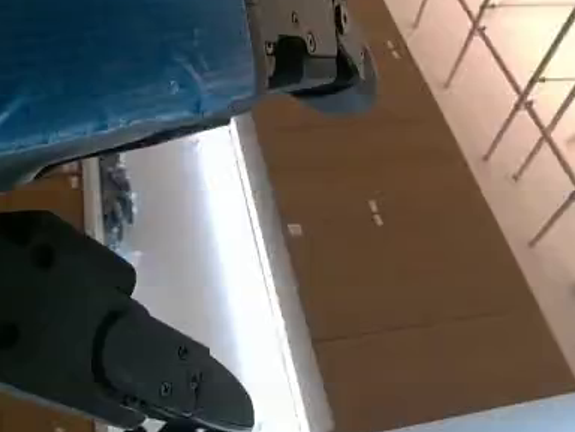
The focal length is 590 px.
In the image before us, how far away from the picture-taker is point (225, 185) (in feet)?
8.721

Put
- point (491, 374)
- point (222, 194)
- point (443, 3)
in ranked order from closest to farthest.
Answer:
point (491, 374)
point (222, 194)
point (443, 3)

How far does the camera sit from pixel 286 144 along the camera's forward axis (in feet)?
8.017

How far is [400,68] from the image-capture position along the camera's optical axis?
2.779 metres

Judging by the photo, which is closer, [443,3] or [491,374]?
[491,374]

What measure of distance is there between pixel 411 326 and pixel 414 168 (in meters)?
0.711

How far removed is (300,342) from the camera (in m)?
1.948

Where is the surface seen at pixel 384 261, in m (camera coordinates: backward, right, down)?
(-2.130, 0.348, 0.167)

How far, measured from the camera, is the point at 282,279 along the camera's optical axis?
2102 millimetres

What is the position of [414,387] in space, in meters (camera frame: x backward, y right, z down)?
(-1.862, 0.404, 0.549)

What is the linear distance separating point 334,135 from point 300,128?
0.148 meters

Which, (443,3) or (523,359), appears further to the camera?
(443,3)

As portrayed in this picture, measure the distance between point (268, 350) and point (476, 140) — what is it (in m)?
1.614

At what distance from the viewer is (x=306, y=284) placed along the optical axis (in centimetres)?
206.0

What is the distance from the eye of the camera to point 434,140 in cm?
251.1

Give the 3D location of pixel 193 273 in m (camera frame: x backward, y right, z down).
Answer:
(-2.385, -0.382, 0.237)

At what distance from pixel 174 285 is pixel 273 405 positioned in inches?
24.88

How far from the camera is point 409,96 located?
2.661 m

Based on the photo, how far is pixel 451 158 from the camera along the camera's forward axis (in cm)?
245.8

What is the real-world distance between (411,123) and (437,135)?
0.413ft

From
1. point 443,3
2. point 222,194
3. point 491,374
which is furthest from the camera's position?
point 443,3

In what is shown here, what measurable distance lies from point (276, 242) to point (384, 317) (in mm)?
491

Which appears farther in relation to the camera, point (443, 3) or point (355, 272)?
point (443, 3)
